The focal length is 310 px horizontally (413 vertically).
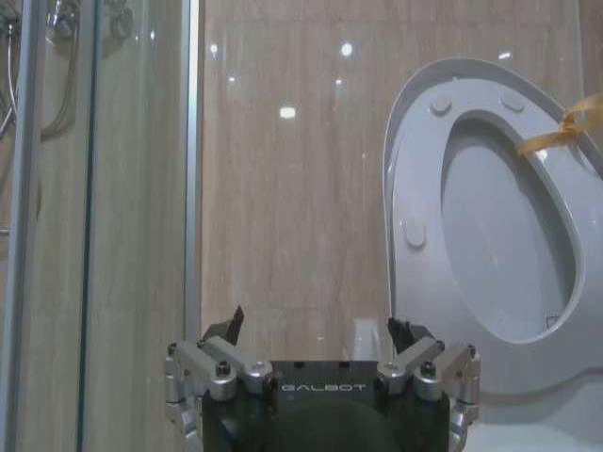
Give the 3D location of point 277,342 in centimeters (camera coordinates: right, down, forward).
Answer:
(-6.2, 20.1, 73.7)

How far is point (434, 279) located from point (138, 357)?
0.615m

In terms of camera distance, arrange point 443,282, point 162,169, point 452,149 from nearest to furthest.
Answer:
point 443,282
point 452,149
point 162,169

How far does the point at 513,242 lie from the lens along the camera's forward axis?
52.9 cm

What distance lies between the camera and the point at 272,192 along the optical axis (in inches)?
31.12

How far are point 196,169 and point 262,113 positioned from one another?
20.6 cm

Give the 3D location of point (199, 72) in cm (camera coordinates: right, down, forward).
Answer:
(-27.5, -31.4, 80.5)

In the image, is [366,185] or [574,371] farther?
[366,185]

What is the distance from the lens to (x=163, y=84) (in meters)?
0.755

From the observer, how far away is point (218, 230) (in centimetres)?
77.2

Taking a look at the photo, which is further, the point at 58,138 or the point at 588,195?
the point at 58,138

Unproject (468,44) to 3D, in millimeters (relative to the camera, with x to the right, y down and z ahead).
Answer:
(470, -397, 856)

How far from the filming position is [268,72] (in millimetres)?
837

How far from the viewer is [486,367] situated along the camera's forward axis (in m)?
0.454

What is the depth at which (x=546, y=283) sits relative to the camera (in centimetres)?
50.6

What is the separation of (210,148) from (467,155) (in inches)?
23.74

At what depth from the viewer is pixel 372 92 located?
0.837m

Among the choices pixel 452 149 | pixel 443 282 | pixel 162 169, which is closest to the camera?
pixel 443 282

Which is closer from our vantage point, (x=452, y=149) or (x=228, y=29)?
(x=452, y=149)

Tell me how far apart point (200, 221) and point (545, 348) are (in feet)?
2.353

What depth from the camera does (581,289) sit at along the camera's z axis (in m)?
0.443

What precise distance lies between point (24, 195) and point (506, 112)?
0.726m

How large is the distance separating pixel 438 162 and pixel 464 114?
0.103m
